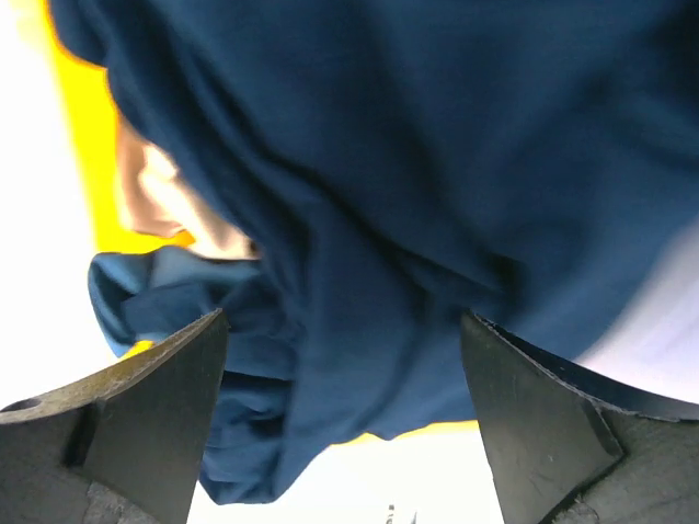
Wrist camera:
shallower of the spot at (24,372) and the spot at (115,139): spot at (115,139)
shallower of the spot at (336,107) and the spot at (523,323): spot at (336,107)
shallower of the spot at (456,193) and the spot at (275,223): spot at (456,193)
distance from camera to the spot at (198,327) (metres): 0.128
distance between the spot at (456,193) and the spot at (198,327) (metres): 0.083
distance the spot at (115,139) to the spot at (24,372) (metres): 0.200
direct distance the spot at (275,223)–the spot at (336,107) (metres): 0.046
